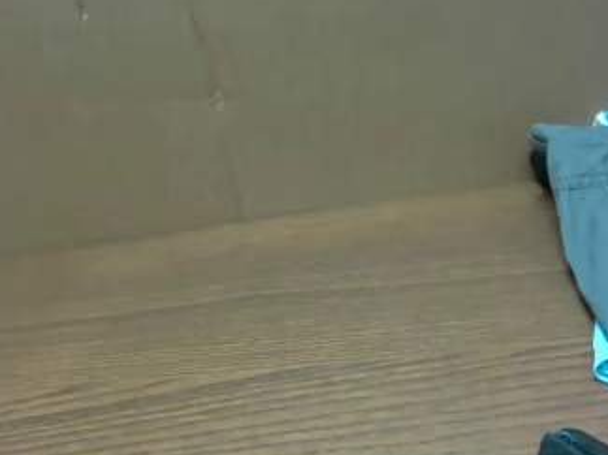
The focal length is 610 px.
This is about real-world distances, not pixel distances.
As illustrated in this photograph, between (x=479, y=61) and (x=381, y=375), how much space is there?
323mm

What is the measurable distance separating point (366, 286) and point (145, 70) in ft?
0.952

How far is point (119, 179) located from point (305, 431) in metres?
0.371

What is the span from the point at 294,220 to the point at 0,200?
0.319 metres

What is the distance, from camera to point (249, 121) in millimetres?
594

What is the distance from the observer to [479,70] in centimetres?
57.5

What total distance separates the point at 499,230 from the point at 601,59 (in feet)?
0.614

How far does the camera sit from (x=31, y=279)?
0.604 metres

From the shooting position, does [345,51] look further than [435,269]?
Yes

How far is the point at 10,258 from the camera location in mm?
659

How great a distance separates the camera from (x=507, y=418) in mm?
345

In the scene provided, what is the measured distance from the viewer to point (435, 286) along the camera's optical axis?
0.475 metres

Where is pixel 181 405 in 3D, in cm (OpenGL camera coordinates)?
(-8.1, -11.7, -39.3)

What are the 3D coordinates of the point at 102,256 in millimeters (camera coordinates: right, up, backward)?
(-212, -31, -624)

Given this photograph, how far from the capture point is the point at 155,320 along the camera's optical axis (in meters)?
0.494

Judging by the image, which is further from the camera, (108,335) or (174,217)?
(174,217)

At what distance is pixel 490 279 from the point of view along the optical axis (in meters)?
0.474

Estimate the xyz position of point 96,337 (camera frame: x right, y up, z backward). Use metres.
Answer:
(-0.169, -0.090, -0.484)

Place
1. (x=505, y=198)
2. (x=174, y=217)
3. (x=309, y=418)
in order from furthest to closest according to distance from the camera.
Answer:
(x=174, y=217)
(x=505, y=198)
(x=309, y=418)

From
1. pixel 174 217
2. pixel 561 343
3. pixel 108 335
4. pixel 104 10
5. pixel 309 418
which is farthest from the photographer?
pixel 174 217

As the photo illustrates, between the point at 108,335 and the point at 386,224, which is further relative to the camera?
the point at 386,224

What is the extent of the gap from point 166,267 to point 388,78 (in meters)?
0.274

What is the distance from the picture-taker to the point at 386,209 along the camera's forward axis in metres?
0.616
